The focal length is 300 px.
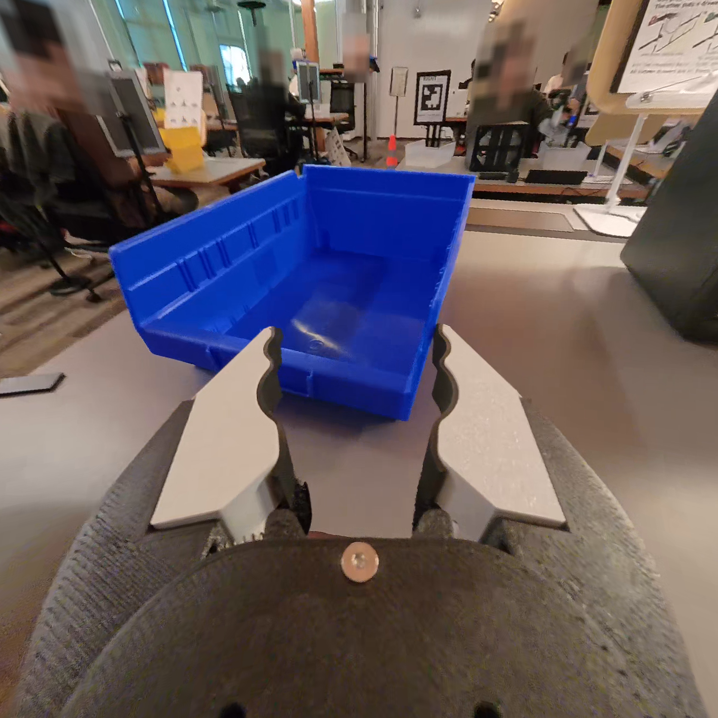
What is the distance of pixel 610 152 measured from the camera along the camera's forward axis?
1.653m

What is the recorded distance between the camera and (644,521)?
0.166 m

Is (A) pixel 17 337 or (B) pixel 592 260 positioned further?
(A) pixel 17 337

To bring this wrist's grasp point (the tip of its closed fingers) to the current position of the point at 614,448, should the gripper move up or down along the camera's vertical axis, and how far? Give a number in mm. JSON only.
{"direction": "down", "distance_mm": 76}

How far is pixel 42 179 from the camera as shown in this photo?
1.413 metres

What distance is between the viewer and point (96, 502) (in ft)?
0.580

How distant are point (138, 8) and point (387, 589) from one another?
8071 millimetres

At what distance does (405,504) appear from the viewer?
17.5 cm

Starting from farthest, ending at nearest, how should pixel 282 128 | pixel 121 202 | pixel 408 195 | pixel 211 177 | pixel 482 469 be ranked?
1. pixel 282 128
2. pixel 211 177
3. pixel 121 202
4. pixel 408 195
5. pixel 482 469

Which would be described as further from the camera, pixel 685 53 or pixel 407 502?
pixel 685 53

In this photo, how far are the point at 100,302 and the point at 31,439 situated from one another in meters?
2.346

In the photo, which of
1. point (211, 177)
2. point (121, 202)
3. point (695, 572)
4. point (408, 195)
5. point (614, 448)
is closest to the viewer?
point (695, 572)

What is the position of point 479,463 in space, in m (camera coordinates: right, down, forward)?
(0.029, 0.025, 0.071)

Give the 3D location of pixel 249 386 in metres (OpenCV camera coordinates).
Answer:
(-0.034, 0.009, 0.095)

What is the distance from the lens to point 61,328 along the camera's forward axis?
1.778 metres

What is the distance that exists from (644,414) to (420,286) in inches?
9.00

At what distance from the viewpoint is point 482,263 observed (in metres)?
0.404

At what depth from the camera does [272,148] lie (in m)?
3.490

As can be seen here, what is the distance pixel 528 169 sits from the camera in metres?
1.618

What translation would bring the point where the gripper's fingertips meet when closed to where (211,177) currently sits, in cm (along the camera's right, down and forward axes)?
(-93.3, -113.4, 175.7)

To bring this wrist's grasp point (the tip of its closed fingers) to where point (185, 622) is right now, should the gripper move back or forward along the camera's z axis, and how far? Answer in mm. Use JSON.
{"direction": "back", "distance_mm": 108}

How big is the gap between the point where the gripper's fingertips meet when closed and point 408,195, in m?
0.277

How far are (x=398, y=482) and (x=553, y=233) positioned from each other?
1.617ft

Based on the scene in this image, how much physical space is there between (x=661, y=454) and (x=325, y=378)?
0.223 m

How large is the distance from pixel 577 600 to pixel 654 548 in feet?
0.558

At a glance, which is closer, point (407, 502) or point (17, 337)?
point (407, 502)

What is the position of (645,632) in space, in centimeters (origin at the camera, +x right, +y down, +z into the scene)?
(4.4, 4.2, 4.6)
